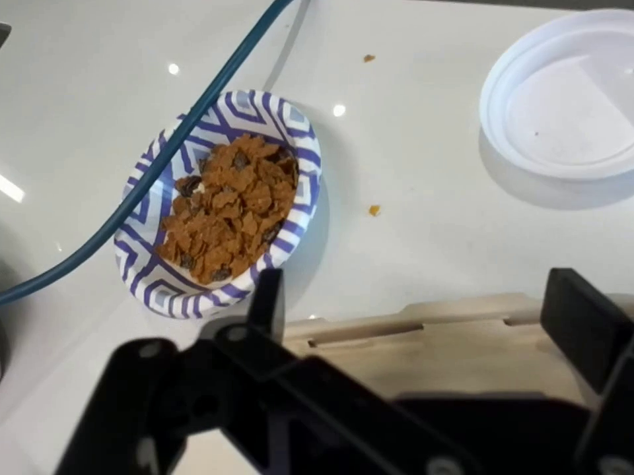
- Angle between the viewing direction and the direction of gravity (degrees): 35 degrees
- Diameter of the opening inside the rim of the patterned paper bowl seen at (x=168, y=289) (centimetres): 13.5 cm
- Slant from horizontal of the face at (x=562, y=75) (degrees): 3 degrees
